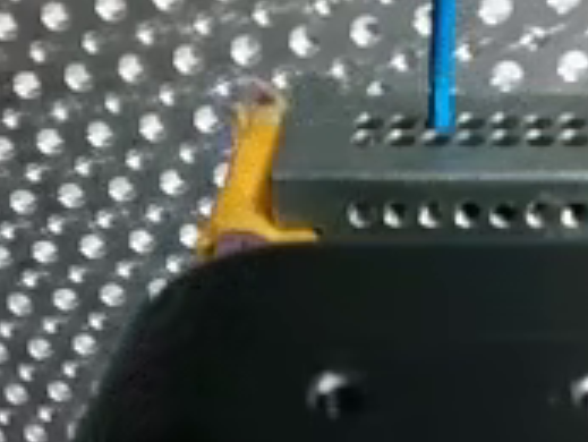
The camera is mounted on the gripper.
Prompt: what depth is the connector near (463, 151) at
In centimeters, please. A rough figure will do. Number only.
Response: 12

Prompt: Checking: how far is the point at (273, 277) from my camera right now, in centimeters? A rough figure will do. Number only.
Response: 9

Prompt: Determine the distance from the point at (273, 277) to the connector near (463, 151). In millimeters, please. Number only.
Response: 37

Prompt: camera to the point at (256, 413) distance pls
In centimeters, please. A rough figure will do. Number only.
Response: 8

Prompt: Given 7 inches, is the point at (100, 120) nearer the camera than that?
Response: No

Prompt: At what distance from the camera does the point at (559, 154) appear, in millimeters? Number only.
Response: 118

